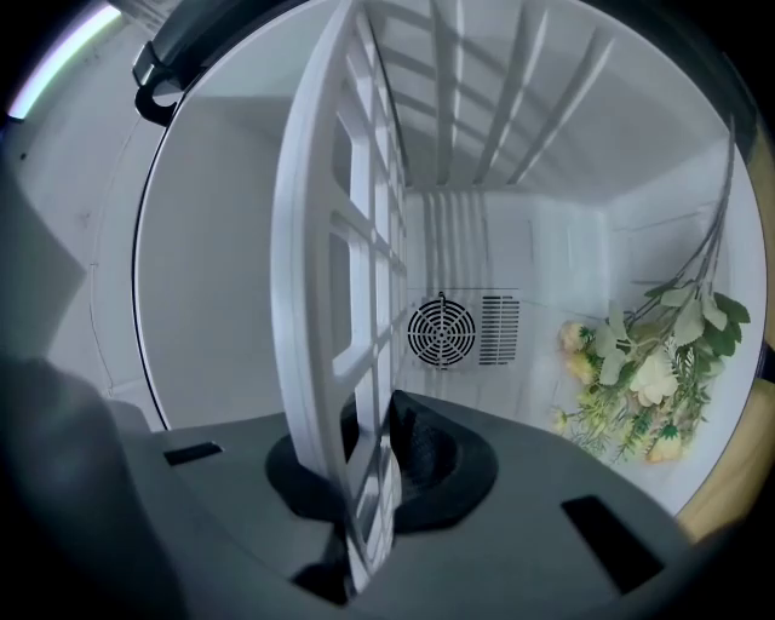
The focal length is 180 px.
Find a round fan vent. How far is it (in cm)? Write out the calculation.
Position in the image: (443, 329)
Endpoints: (417, 357), (465, 309)
Span in the image = √((465 − 417)² + (357 − 309)²) = 68 px
Actual span ≈ 7.8 cm
Distance = focal length × actual span / span in the image = 180 × 7.8 / 68 = 20.6 cm
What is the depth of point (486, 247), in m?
0.190
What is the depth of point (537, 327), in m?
0.192
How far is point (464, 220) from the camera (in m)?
0.190
